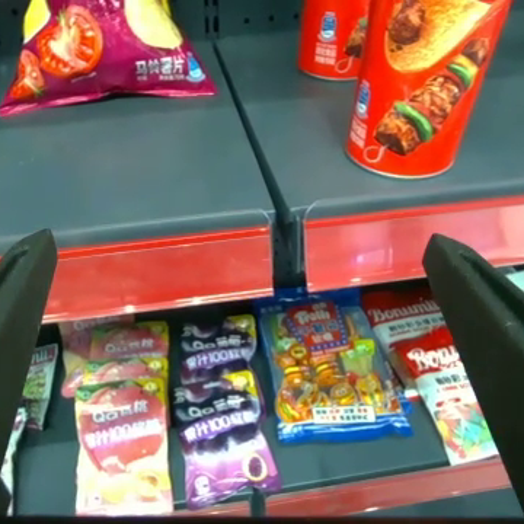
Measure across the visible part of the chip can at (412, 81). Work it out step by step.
True span ~ 6.2 cm
Edges: (362, 72), (478, 93)
Span in pixels = sqrt((478 - 362)**2 + (93 - 72)**2) = 118 px
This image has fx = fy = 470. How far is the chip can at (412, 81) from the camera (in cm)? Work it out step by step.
Distance from the camera = focal length * true span / span in pixels = 470 * 6.2 / 118 = 24.7 cm
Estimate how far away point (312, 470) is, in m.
0.571
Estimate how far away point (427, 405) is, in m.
0.608
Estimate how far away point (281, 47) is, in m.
0.436
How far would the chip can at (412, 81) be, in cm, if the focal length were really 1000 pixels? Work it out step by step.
Distance from the camera = focal length * true span / span in pixels = 1000 * 6.2 / 118 = 52.5 cm
